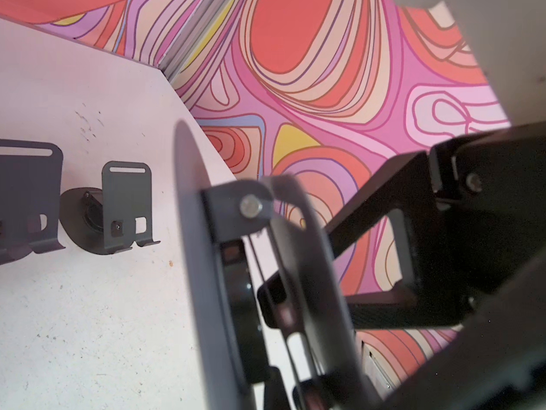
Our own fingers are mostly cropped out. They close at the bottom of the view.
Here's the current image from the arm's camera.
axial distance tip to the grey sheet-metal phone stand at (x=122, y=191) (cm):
21.1
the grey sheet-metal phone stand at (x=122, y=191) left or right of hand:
left
